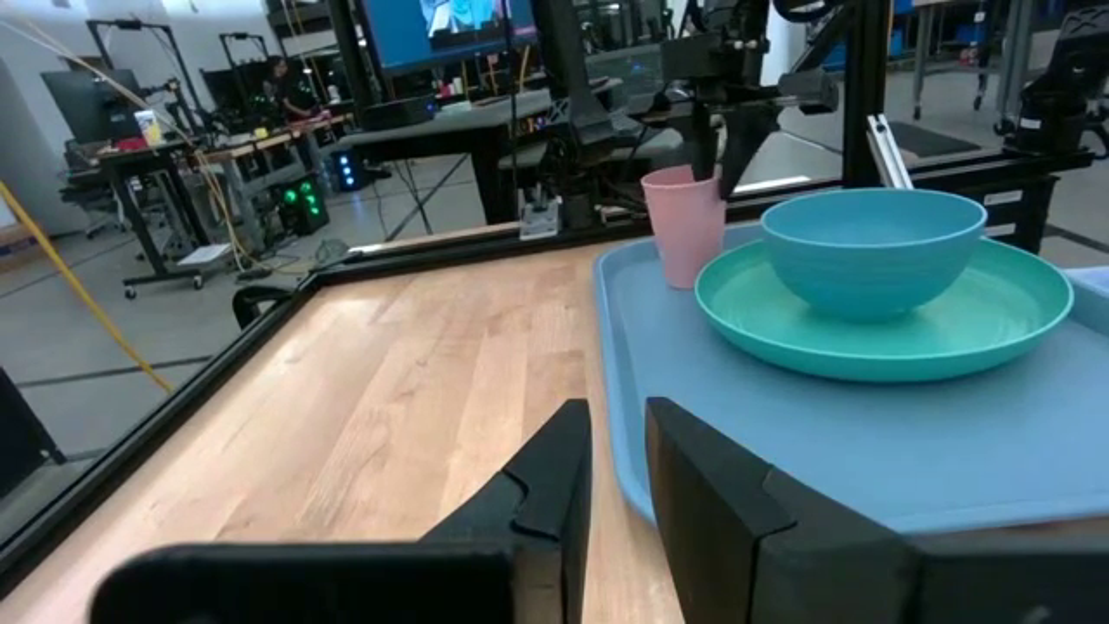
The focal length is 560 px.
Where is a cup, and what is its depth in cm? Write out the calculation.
Location: (687, 208)
Edges: (655, 234), (724, 217)
Apparent size = √((724 - 655)² + (234 - 217)²) = 71 px
True size ≈ 6.6 cm
Distance = focal length × true size / apparent size = 560 × 6.6 / 71 = 52.1 cm
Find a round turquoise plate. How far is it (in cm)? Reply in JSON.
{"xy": [1007, 302], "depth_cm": 40.1}
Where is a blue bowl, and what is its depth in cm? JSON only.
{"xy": [844, 253], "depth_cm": 36.8}
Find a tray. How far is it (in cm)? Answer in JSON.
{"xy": [960, 453], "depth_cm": 30.2}
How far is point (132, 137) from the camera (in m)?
3.643
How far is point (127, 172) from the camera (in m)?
3.575
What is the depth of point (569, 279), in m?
0.642
